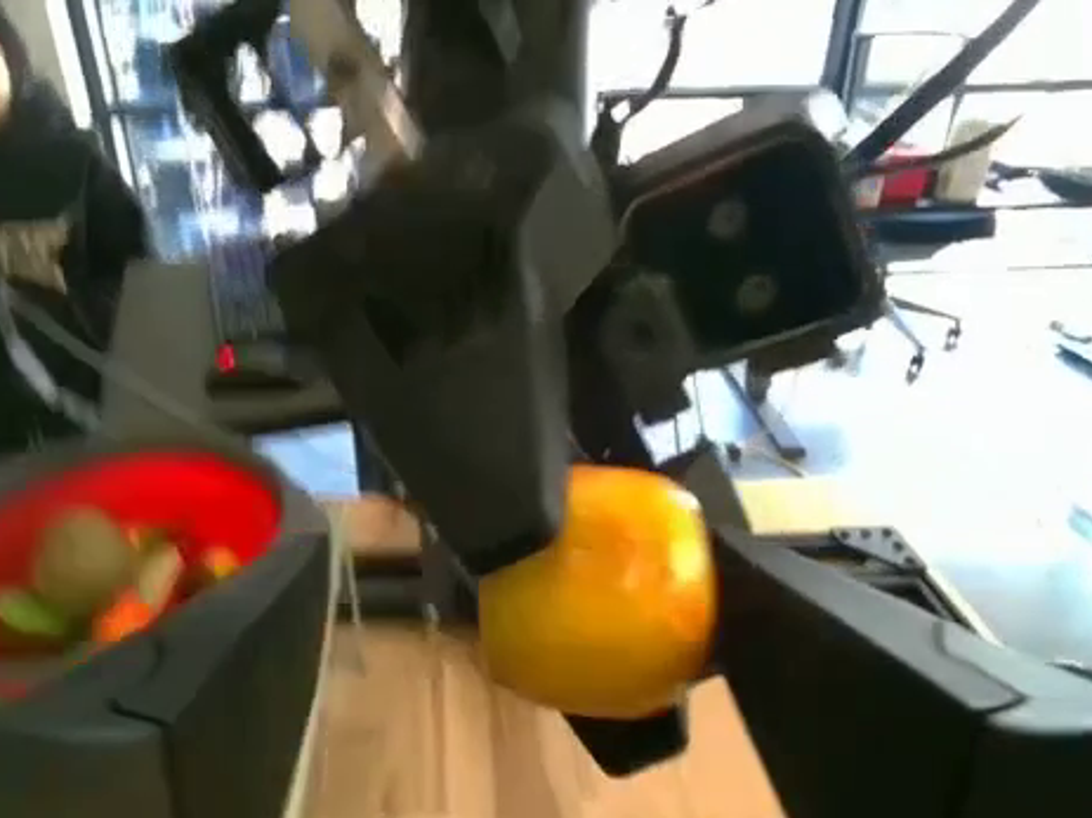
If the small yellow-to-red fruit at (595, 614) is going to bump into the dark hoodie by moving sideways, it has to move which way in the picture, right or left? Answer: left
To shove the dark hoodie toward the middle of the image, which side of it do you press on, right or left? Answer: left
If the small yellow-to-red fruit at (595, 614) and the dark hoodie were lined up directly in front of the lens without changing how far each is from it, which would be at least partly hidden, the dark hoodie or the small yellow-to-red fruit at (595, 614)? Answer: the dark hoodie
If you slide a sheet of paper up over the printed photo from its bottom edge, which of the dark hoodie or the small yellow-to-red fruit at (595, 614) gets hidden first? Answer: the small yellow-to-red fruit
If the gripper traveled in a straight line from the camera to each object, which trip would be longer, the dark hoodie or the small yellow-to-red fruit at (595, 614)? Answer: the dark hoodie
